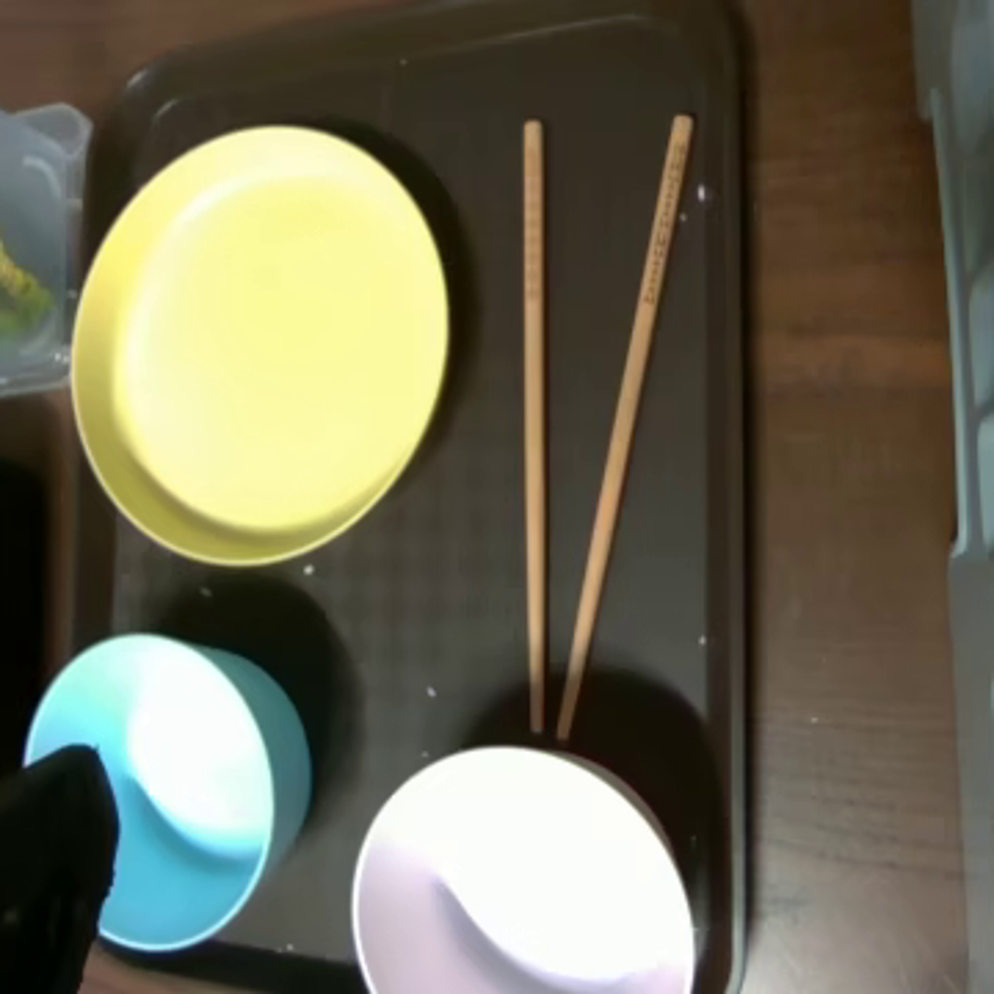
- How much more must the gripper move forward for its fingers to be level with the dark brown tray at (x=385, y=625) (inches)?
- Around 9.4 in to go.
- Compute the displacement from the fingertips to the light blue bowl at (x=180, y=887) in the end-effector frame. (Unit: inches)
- Estimate: 5.8 in to the left, 9.0 in down and 7.6 in forward.
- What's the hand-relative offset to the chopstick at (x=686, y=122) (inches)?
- 2.1 in to the right, 2.3 in up and 11.5 in forward in the gripper frame.
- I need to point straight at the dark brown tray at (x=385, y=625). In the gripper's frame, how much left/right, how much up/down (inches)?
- Aligning the claw with the dark brown tray at (x=385, y=625) in the gripper's frame takes 2.5 in to the left and 5.1 in down.
